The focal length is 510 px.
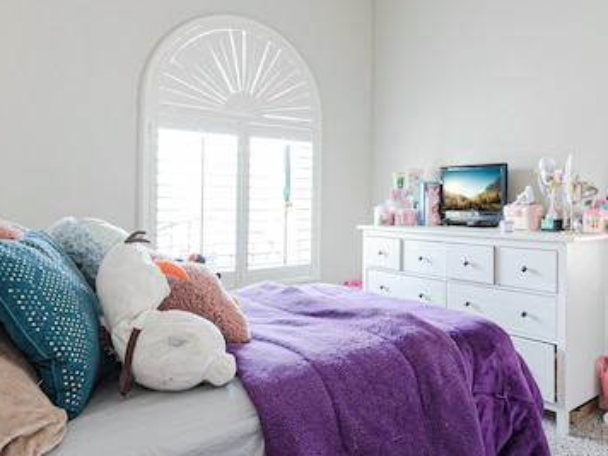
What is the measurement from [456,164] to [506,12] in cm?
103

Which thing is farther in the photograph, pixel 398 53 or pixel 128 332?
pixel 398 53

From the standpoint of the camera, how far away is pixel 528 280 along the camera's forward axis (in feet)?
7.82

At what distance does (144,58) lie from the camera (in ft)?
10.7

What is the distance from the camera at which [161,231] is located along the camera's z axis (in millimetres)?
3334

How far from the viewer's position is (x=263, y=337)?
5.33ft

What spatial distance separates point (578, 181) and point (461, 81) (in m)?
1.22

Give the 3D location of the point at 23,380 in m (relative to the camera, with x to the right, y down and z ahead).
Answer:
(-0.53, 0.29, 1.11)

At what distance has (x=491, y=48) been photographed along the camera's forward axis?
315cm

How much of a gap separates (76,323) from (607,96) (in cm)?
262

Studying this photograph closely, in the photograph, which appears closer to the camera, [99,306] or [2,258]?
[2,258]

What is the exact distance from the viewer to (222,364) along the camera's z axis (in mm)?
1311

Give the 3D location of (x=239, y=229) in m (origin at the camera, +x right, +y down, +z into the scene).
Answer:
(-0.40, 0.01, 3.58)

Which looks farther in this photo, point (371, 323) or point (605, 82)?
point (605, 82)

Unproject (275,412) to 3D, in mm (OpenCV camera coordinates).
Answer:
(-55, 425, 1227)

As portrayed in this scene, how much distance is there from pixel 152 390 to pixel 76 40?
2.42 m

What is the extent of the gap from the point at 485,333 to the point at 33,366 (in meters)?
1.28

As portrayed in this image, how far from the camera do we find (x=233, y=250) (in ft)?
11.7

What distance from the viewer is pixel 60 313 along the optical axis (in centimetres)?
121

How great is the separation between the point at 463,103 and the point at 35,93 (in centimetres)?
253

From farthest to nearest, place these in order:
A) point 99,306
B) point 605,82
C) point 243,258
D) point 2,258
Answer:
point 243,258 > point 605,82 > point 99,306 > point 2,258

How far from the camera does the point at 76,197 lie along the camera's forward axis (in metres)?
3.10

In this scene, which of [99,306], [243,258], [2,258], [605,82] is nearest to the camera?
[2,258]
